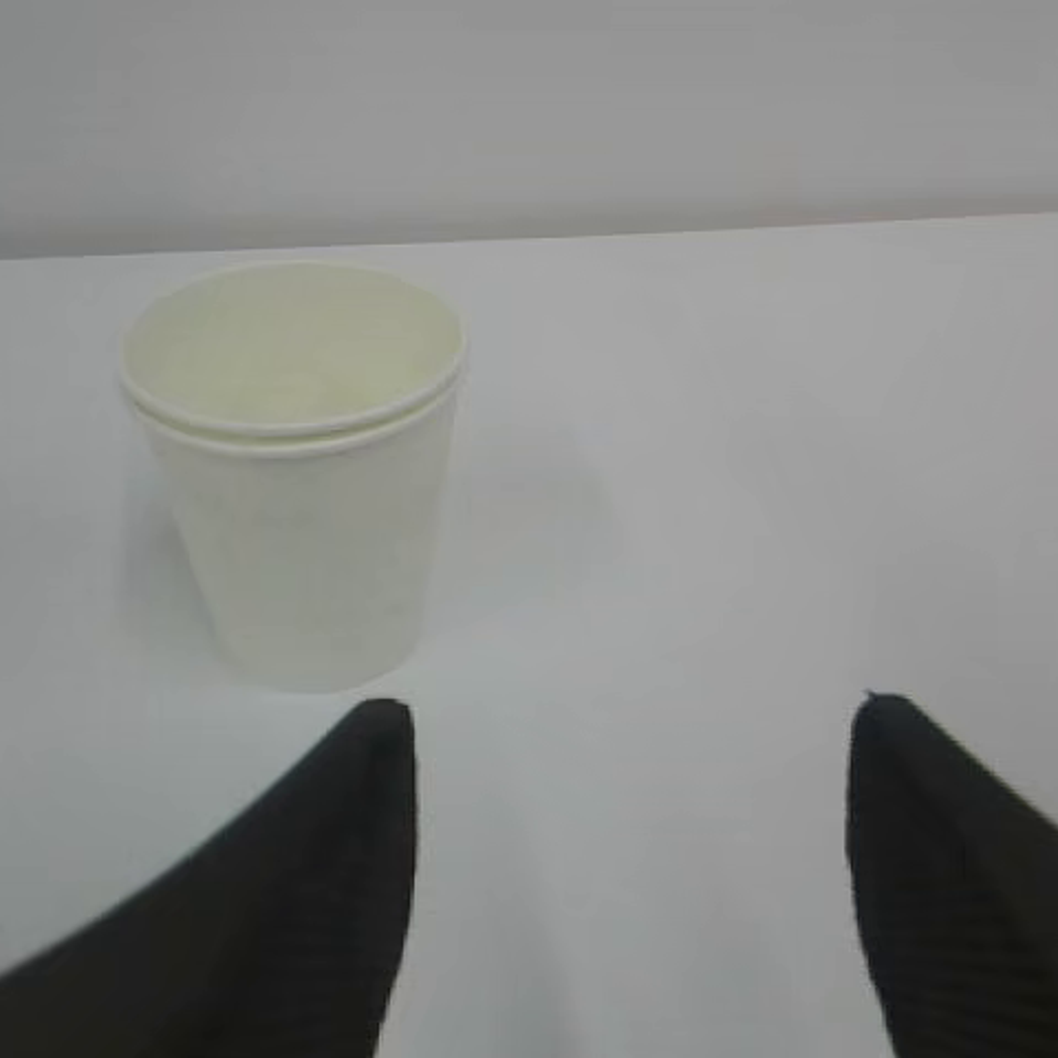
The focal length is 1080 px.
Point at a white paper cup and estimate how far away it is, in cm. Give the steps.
Position in the image: (292, 386)
Opposite edges: (243, 668), (308, 263)
Apparent size = √((308 − 243)² + (668 − 263)²) = 410 px
Physical size ≈ 9.8 cm
Depth = focal length × physical size ÷ apparent size = 1080 × 9.8 ÷ 410 = 25.8 cm
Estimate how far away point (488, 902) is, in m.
0.22
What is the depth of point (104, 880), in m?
0.22
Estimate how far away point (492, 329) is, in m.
0.41
